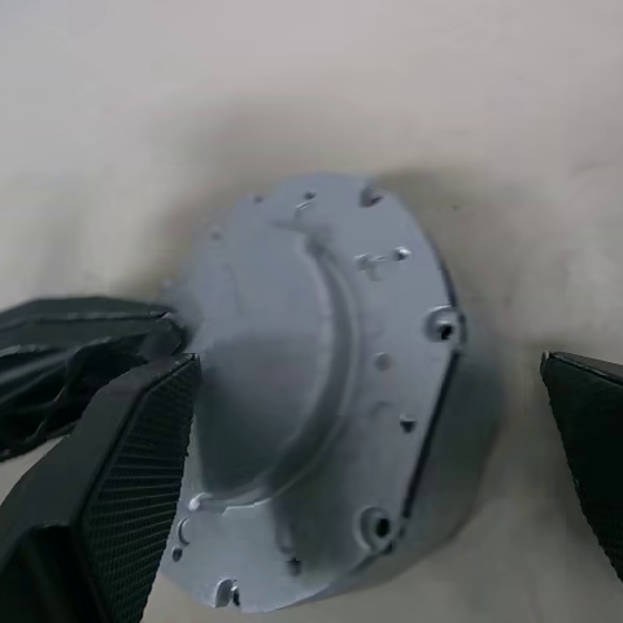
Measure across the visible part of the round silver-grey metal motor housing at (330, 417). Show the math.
Physical size ≈ 8.1 cm
Edges: (328, 594), (334, 174)
Apparent size = √((334 - 328)² + (594 - 174)²) = 420 px
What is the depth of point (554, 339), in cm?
10.7
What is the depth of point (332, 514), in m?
0.086
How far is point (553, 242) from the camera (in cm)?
11.4
